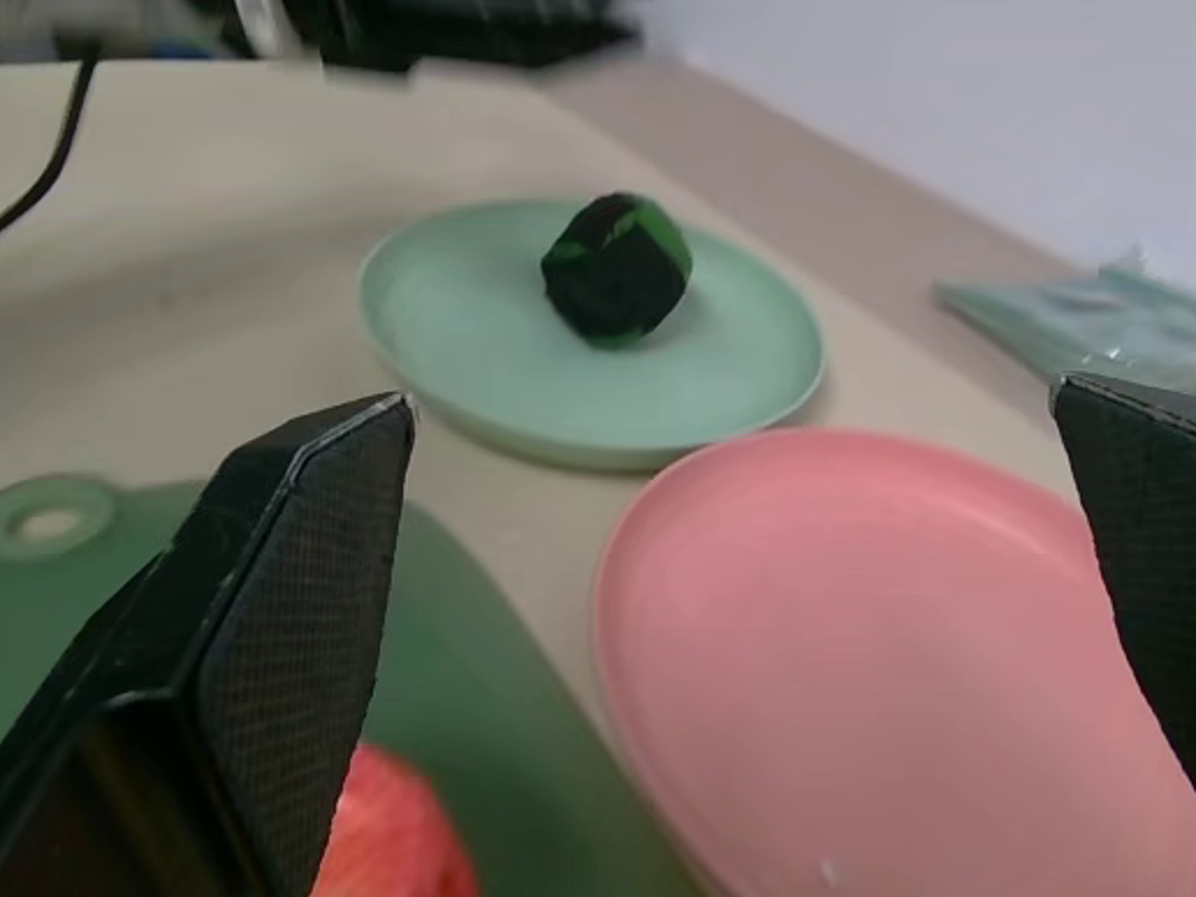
the ball at (x=620, y=270) width: 6 centimeters
estimated depth of the ball at (x=620, y=270): 37 centimeters
